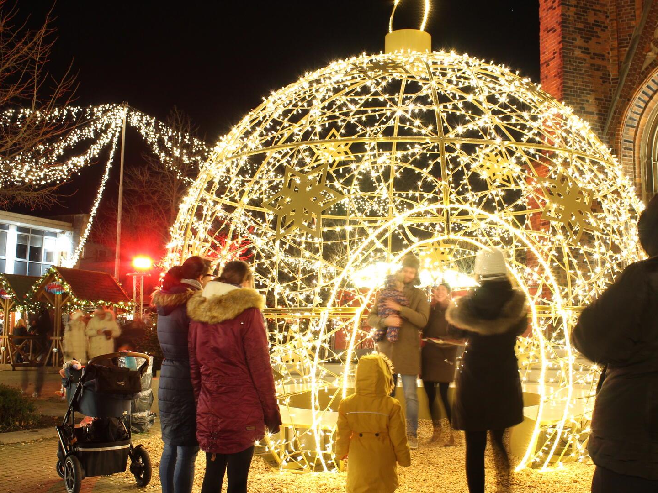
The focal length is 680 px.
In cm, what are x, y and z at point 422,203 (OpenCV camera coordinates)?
(100, -45, 717)

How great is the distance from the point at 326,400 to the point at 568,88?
23.0 feet

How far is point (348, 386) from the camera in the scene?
8241 mm

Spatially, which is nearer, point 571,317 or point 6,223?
point 571,317

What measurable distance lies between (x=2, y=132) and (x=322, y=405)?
6.40 metres

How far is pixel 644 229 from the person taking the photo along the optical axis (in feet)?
7.68

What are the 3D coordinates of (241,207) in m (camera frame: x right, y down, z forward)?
(-0.74, -0.33, 5.78)

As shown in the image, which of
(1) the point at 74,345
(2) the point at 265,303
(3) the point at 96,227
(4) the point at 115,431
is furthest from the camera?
(3) the point at 96,227

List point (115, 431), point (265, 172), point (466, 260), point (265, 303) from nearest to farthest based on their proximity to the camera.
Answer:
1. point (265, 303)
2. point (115, 431)
3. point (265, 172)
4. point (466, 260)

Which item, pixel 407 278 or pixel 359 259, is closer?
pixel 407 278

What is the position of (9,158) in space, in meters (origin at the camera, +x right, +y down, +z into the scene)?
(-4.76, -1.31, 10.40)

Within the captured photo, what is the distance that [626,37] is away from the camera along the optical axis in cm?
1159

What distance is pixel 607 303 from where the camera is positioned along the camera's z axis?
2.17 meters

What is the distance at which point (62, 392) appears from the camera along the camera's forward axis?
11153 millimetres

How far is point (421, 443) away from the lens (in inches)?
261

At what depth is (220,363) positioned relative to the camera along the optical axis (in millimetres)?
3740

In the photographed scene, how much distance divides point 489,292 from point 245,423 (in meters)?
1.62

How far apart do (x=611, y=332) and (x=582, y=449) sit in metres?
4.06

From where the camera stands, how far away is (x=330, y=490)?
5.01 metres

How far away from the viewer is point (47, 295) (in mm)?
17172

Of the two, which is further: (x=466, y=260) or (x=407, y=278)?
(x=466, y=260)

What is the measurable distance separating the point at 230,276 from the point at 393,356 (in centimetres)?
227

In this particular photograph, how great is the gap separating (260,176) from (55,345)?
11617 mm
